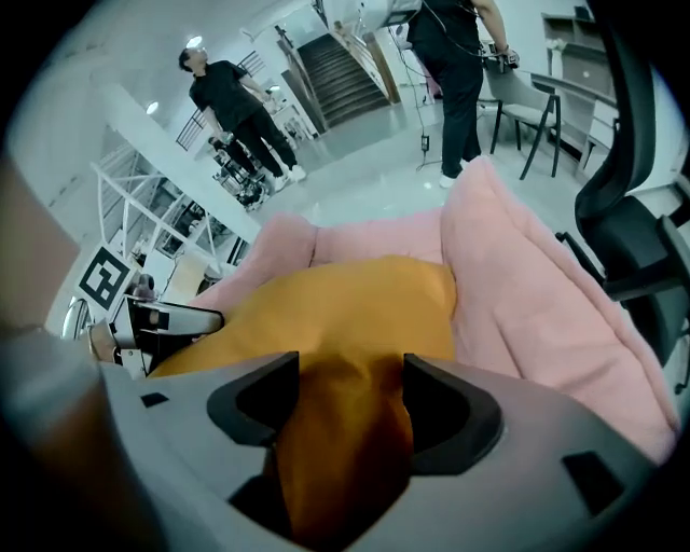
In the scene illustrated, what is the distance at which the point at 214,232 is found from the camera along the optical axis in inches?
77.90

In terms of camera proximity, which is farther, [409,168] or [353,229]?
[409,168]

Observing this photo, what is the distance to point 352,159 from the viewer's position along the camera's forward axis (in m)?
1.258

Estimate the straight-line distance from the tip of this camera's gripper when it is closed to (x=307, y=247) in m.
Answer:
0.401

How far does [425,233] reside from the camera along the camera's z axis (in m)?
0.363

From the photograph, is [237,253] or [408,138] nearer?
[408,138]

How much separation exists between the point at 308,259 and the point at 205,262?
1375mm

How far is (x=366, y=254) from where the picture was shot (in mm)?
437

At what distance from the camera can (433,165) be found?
1.090 m

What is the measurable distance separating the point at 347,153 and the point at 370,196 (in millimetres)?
487

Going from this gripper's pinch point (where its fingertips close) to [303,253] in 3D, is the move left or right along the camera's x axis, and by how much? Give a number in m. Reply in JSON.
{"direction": "left", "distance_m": 0.112}

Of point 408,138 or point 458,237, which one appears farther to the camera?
point 408,138

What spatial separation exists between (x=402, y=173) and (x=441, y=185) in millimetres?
394

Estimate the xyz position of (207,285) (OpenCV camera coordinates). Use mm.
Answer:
(-1328, 77, 1300)

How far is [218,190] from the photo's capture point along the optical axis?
4.563ft

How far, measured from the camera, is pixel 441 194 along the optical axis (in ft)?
3.112

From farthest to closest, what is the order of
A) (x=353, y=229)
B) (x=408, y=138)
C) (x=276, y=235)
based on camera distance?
(x=408, y=138), (x=353, y=229), (x=276, y=235)

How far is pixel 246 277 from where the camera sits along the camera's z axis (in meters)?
0.356

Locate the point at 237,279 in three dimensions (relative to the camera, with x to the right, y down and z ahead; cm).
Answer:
(-25.7, 0.6, 34.9)

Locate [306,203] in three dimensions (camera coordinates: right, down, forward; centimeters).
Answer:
(-42.1, -80.0, 165.6)

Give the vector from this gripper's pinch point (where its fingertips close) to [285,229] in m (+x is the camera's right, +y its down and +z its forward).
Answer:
(-0.164, -0.189, 0.331)

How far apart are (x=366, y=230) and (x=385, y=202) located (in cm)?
83.4

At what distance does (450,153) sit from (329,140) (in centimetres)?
174.3

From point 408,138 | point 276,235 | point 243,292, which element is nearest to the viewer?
point 243,292

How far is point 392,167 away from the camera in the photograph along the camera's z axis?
1.304 meters

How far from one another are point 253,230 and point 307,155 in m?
1.183
